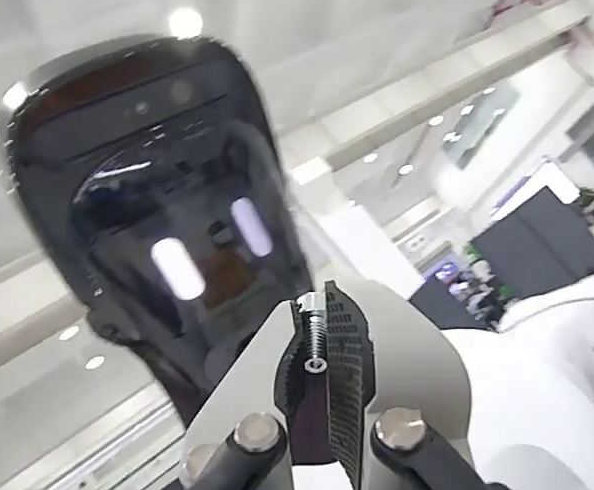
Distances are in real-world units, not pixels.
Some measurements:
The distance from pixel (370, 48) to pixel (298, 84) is 94 centimetres.
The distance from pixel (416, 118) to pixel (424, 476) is 625 centimetres.
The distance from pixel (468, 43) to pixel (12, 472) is 753 centimetres.
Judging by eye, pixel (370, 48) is 552 centimetres from the camera.
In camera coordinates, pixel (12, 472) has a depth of 551 centimetres.
